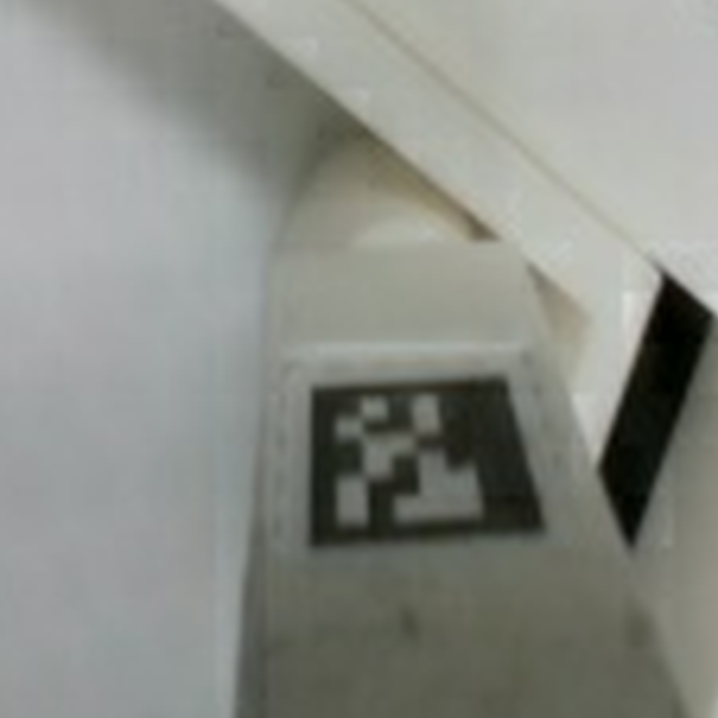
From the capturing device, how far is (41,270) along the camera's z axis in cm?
14.6

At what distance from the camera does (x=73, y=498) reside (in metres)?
0.153

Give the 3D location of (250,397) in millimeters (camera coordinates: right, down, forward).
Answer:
(-17, 3, 155)

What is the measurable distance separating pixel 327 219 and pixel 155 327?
29mm

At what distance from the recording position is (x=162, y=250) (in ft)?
0.485

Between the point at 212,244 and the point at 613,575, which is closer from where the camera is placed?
the point at 613,575

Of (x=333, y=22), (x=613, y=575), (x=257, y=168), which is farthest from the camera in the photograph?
(x=257, y=168)

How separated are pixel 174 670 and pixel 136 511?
1.7 centimetres

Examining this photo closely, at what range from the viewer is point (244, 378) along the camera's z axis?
6.07 inches

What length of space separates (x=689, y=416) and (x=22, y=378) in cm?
10.4

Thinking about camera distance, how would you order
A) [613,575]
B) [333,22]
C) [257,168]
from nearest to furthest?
[613,575] < [333,22] < [257,168]

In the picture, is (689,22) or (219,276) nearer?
(689,22)

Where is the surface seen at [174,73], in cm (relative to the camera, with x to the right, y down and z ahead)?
(-2.6, -2.3, 14.3)

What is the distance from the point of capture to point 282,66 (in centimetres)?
14.5

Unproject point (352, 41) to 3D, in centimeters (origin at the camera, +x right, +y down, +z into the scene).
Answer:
(-0.1, -2.2, 12.1)

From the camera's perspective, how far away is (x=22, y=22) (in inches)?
5.47

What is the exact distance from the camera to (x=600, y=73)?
0.125 meters

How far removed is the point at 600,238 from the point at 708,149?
0.015 metres

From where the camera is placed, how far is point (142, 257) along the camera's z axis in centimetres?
14.8

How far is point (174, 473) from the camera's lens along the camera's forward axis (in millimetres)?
155

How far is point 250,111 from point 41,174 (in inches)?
1.18

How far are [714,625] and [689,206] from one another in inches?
1.57

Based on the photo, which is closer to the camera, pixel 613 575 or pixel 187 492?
pixel 613 575
